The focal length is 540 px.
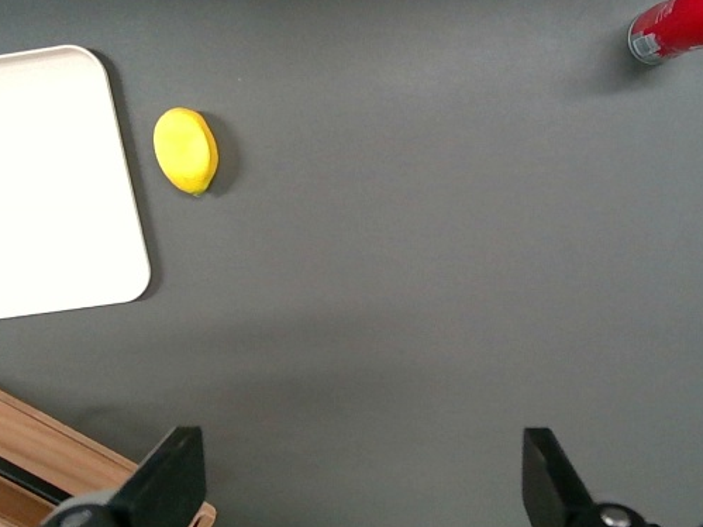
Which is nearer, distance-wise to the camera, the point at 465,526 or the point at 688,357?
the point at 688,357

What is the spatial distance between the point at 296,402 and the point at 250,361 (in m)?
0.071

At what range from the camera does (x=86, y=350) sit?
2.084ft

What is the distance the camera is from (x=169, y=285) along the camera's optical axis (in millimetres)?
612

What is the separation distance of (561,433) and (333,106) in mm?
446

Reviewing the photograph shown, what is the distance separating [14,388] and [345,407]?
382mm

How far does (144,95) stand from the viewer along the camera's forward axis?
22.57 inches

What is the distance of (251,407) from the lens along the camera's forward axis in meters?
0.634

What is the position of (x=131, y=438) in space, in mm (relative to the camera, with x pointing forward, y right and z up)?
(654, -255, -204)

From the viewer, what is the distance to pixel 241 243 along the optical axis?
59.6 cm

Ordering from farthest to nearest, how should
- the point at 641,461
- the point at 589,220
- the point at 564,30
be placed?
the point at 641,461 > the point at 589,220 > the point at 564,30

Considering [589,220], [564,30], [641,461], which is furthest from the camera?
[641,461]

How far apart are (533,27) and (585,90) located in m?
0.084

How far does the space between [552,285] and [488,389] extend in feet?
0.455

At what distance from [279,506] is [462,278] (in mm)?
350

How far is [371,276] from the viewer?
1.943 feet

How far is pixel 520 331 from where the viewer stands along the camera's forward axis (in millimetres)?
591

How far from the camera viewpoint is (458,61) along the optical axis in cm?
54.1

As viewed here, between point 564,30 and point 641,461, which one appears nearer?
point 564,30

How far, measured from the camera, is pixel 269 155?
0.575 m

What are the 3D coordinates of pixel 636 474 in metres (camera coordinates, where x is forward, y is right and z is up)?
(0.614, 0.333, -0.247)

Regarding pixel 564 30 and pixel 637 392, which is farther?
pixel 637 392

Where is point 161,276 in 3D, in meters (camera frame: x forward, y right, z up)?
(0.611, -0.207, -0.014)
